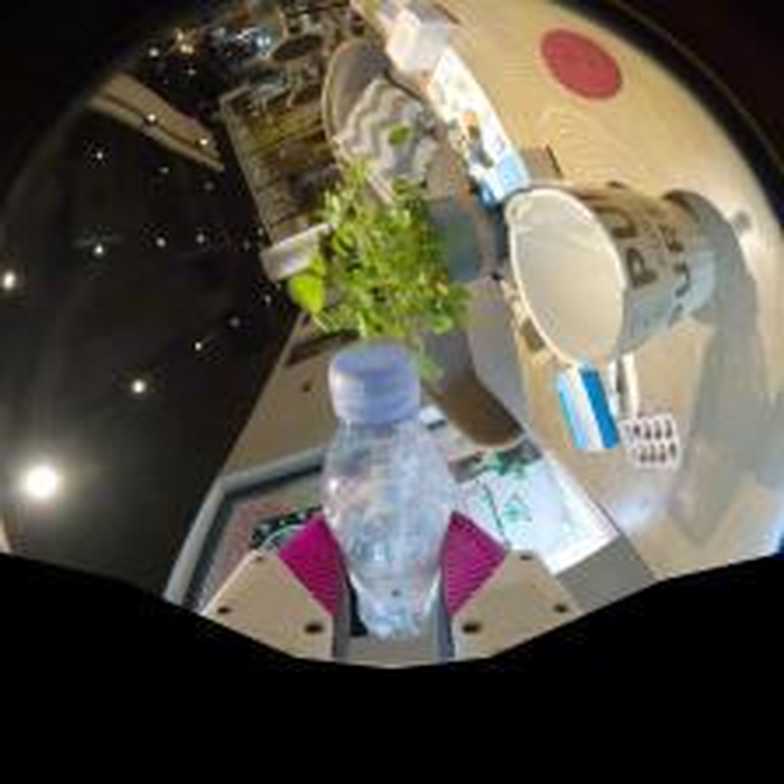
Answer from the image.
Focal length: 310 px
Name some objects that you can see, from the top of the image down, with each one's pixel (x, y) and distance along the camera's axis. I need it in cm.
1. green potted plant: [404, 267], 33.3 cm
2. chair: [481, 386], 144.2 cm
3. blue white medicine box: [579, 390], 30.3 cm

